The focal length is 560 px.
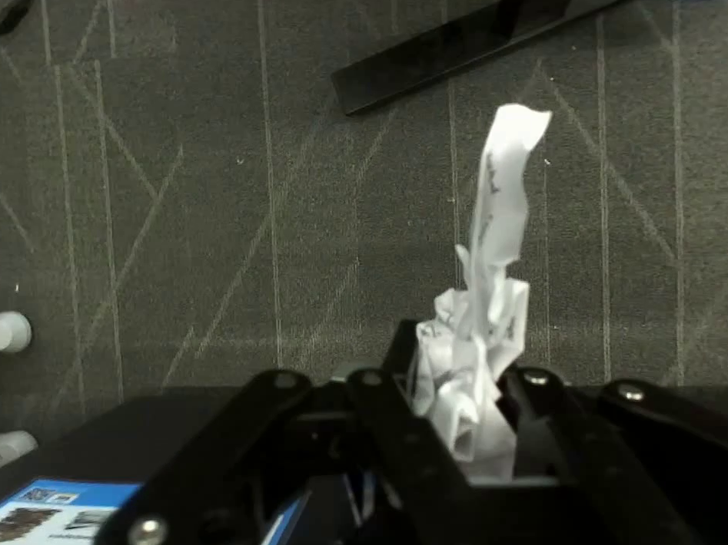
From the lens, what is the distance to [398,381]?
0.424 ft

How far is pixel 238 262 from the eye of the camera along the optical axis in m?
0.99

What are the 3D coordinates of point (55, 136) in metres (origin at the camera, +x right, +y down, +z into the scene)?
(-0.572, -0.253, 1.020)

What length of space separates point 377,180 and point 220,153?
11.19 inches

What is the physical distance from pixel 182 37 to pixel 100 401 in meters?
0.68

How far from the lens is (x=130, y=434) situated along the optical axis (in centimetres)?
71.3

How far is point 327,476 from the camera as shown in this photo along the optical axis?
4.74 inches

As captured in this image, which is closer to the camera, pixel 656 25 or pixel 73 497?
pixel 73 497

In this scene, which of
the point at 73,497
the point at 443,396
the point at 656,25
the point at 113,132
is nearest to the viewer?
the point at 443,396

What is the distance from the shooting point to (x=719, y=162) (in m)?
0.88

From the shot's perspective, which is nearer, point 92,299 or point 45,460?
point 45,460

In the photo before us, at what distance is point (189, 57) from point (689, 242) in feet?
2.88

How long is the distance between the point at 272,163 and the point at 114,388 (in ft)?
1.70

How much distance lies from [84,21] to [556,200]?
2.902 ft

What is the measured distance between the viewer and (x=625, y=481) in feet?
0.29

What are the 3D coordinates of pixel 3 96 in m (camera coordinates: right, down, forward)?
(-0.677, -0.332, 1.028)

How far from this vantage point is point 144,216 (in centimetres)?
101.1

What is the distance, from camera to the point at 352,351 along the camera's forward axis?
97.2 cm

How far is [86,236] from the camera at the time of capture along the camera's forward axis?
102.7 cm

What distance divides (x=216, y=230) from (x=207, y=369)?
0.25 metres

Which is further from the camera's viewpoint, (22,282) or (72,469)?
(22,282)

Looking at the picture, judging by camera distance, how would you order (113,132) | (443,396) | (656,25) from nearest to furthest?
(443,396) < (656,25) < (113,132)

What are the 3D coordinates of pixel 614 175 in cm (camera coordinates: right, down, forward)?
(39.0, -15.2, 90.2)
